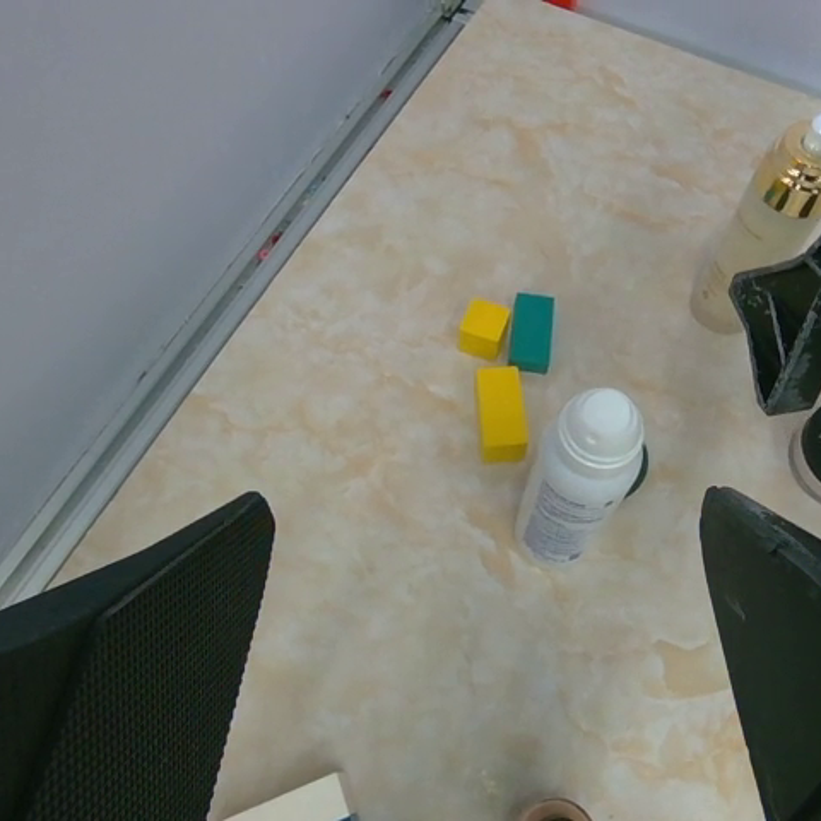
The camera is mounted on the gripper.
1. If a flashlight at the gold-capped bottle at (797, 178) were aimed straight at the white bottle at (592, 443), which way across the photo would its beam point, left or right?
left
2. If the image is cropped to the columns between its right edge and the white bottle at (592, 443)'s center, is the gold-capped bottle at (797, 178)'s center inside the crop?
yes
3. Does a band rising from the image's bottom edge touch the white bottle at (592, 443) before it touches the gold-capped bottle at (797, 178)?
yes
